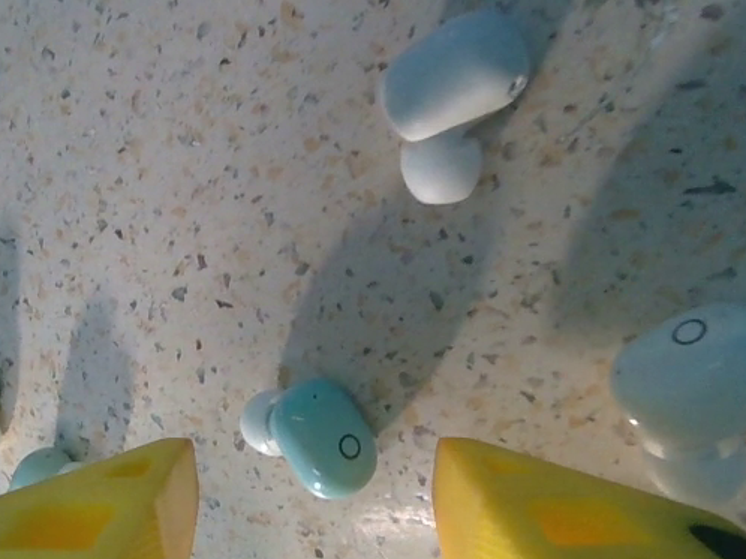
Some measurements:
Prompt: Does a 4cm opening suffice to grasp the loose teal earbud across its width? (yes/no)
Response: yes

Prompt: How much distance separates the camera from the loose teal earbud? Tell me briefly.
Response: The camera sees the loose teal earbud at a depth of 10.3cm.

